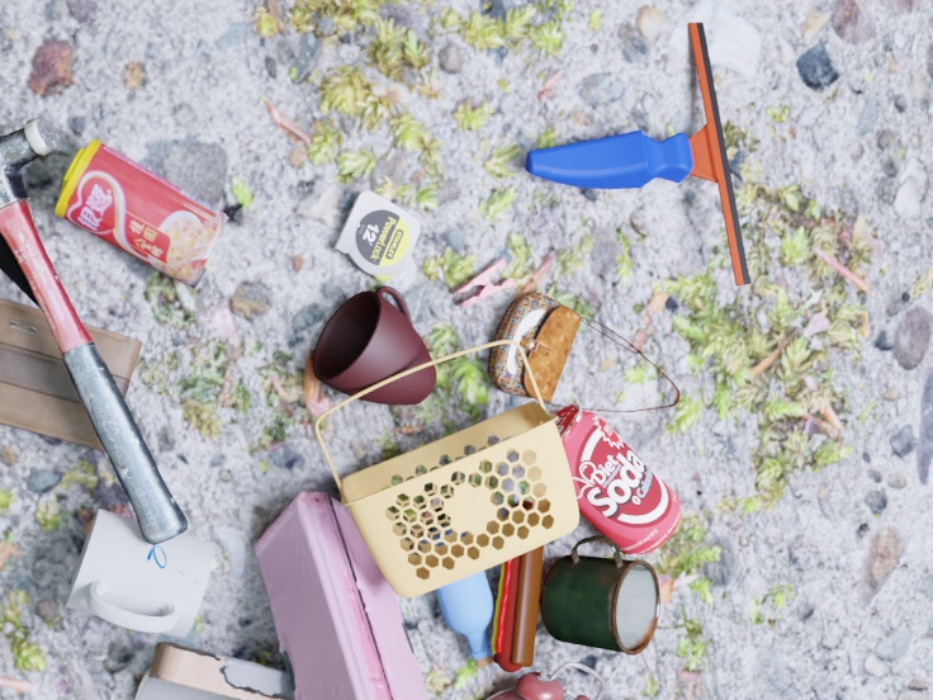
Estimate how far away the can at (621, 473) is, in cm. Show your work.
Edges: (556, 415), (673, 534)
Actual size ≈ 15.1 cm
Apparent size = sqrt((673 - 556)^2 + (534 - 415)^2) = 167 px
Focal length ≈ 1160 px
Depth = focal length * actual size / apparent size = 1160 * 15.1 / 167 = 104.9 cm
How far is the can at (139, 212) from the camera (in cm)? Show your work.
Edges: (66, 172), (210, 250)
Actual size ≈ 13.0 cm
Apparent size = sqrt((210 - 66)^2 + (250 - 172)^2) = 164 px
Depth = focal length * actual size / apparent size = 1160 * 13.0 / 164 = 92.0 cm
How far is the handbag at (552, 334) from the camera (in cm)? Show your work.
Edges: (502, 314), (674, 406)
Actual size ≈ 17.9 cm
Apparent size = sqrt((674 - 502)^2 + (406 - 314)^2) = 195 px
Depth = focal length * actual size / apparent size = 1160 * 17.9 / 195 = 106.5 cm
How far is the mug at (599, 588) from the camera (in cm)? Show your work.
Edges: (540, 600), (660, 600)
Actual size ≈ 10.8 cm
Apparent size = 660 - 540 = 120 px
Depth = focal length * actual size / apparent size = 1160 * 10.8 / 120 = 104.4 cm
